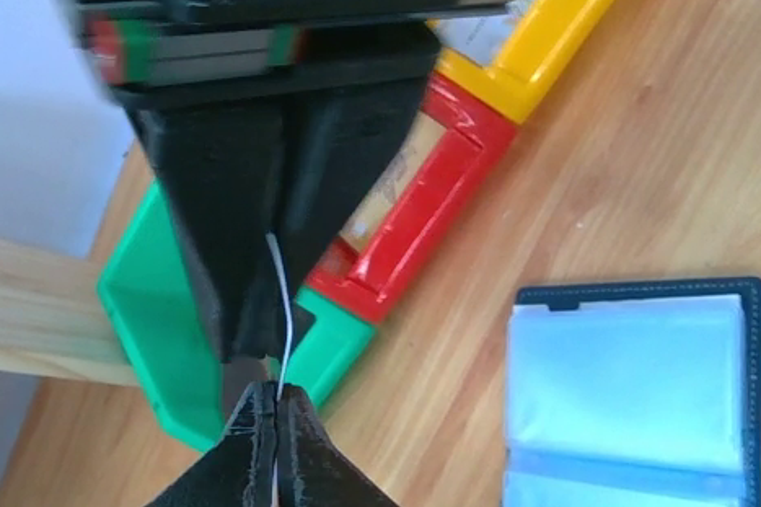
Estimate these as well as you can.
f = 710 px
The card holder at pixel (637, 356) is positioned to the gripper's right.
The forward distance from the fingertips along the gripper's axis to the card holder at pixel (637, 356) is 0.087 meters.
